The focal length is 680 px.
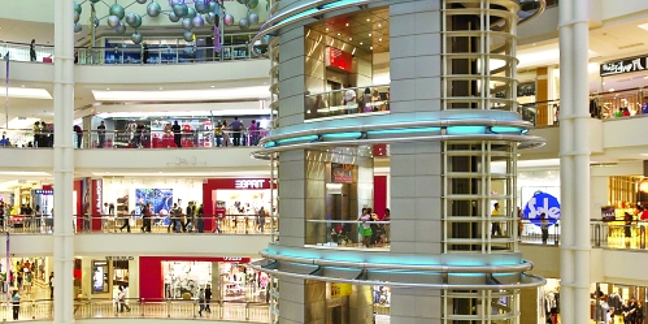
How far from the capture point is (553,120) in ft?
75.1

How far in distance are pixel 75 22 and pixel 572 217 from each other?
80.0 feet

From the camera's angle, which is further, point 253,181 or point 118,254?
point 253,181

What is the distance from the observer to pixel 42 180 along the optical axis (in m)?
37.1

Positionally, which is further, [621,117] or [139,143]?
[139,143]

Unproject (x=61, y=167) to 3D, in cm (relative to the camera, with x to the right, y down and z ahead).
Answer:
(-1048, 20, 2591)

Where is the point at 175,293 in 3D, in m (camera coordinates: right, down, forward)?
(-7.23, 6.38, 32.18)

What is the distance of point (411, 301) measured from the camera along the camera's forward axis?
46.6ft

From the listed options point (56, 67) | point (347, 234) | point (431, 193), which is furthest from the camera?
point (56, 67)

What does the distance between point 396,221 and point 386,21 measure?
5272mm

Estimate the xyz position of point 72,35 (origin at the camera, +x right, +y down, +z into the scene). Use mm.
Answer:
(-10190, -5100, 26333)

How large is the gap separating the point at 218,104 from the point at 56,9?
1075cm

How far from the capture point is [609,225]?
67.1 feet

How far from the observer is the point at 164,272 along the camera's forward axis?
3230cm

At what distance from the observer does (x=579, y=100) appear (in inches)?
730

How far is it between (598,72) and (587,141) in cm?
719

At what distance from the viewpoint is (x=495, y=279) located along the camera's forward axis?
14280 mm

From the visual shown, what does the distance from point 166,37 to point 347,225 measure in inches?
752

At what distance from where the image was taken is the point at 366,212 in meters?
17.8

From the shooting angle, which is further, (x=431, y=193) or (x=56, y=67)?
(x=56, y=67)

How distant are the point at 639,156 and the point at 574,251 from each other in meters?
3.75

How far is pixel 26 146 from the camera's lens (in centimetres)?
2704

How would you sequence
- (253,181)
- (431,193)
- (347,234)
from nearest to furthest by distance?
1. (431,193)
2. (347,234)
3. (253,181)
